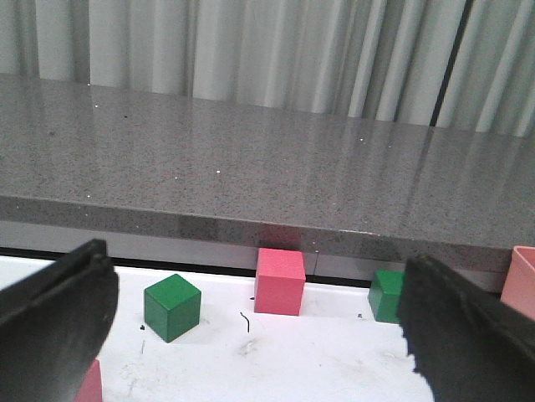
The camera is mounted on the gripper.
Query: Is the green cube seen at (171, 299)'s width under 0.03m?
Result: nope
